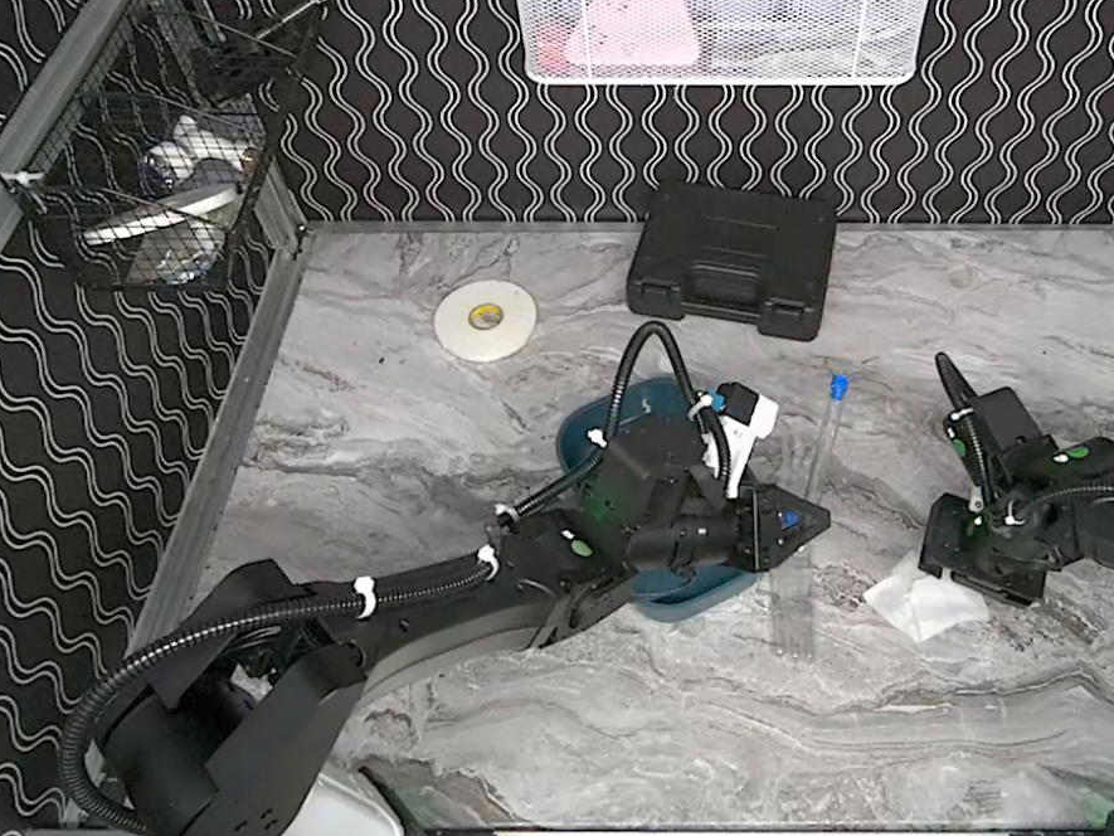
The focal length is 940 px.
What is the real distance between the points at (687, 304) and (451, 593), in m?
0.609
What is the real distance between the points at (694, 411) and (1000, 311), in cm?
55.6
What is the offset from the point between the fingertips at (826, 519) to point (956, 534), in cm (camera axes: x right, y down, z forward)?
11.4, 1.6, 1.4
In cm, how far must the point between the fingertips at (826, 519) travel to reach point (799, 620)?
15.6
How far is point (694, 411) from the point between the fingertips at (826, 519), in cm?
15.7
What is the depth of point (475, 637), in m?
0.564
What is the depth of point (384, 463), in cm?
101.4
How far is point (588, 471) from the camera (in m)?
0.667
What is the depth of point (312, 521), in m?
0.983
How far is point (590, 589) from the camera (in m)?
0.634
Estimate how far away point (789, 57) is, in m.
0.916
